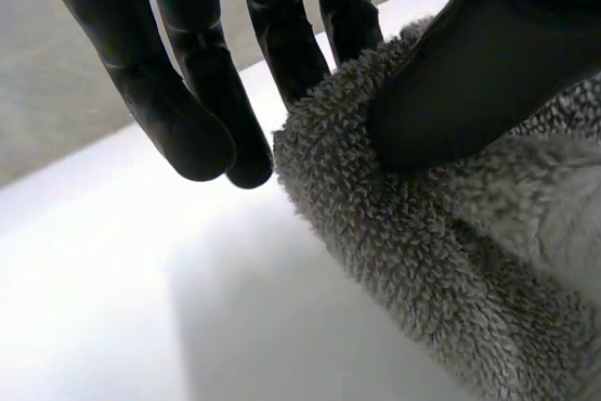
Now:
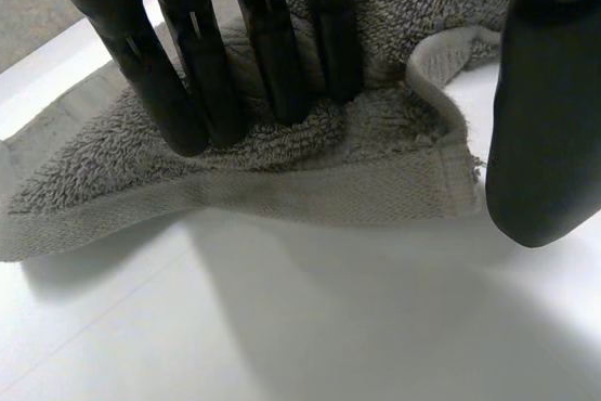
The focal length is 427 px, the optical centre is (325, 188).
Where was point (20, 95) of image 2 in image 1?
[59, 209]
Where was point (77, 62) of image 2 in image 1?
[130, 179]
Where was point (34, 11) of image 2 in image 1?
[93, 109]
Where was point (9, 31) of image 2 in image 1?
[62, 127]
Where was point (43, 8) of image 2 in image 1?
[103, 106]
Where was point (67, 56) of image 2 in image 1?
[119, 168]
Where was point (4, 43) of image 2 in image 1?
[55, 138]
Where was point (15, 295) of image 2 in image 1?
out of view
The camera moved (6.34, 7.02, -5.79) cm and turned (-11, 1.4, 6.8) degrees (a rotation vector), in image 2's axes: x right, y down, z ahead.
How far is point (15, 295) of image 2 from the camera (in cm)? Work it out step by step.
Match in image 1: out of view, so can't triangulate
Estimated depth ≈ 19.4 cm
